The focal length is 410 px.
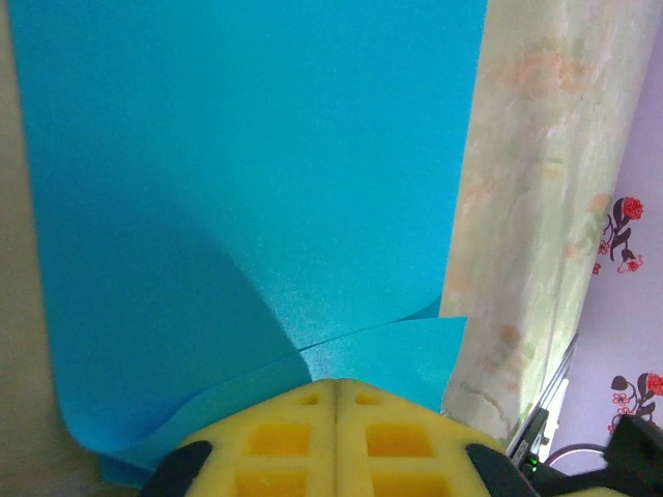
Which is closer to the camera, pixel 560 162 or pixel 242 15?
pixel 242 15

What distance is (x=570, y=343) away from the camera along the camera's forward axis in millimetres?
548

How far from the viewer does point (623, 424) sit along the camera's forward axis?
0.168 metres

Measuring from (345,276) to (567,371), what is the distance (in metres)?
0.630

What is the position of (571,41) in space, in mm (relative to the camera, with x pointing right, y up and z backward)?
(114, 98, -191)

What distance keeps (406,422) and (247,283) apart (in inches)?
1.46

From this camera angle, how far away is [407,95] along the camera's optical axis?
0.309ft

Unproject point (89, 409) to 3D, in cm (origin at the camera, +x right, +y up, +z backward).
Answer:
(-3.2, -2.2, -5.4)

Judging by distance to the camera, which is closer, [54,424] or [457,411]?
[54,424]

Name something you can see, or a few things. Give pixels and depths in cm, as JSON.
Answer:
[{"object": "paper", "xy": [249, 155], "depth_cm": 6.5}]

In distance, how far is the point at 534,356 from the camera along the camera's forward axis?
325mm

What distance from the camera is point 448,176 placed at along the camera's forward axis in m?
0.121

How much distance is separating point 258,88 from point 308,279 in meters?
0.037

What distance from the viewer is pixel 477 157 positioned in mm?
135

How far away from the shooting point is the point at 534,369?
0.342 metres

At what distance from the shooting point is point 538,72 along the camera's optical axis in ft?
0.537

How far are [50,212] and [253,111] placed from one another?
0.032m

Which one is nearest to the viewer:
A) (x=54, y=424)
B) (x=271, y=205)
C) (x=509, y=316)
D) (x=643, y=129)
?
(x=54, y=424)
